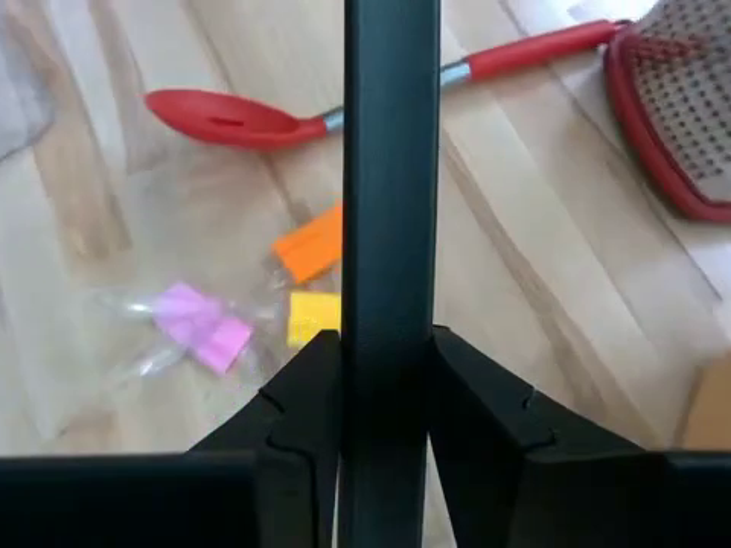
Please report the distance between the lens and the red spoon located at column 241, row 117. 32.1cm
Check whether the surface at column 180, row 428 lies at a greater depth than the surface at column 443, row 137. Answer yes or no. no
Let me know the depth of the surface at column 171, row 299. 30.2cm
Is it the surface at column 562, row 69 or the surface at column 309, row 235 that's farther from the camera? the surface at column 562, row 69
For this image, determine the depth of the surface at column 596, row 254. 31.9cm
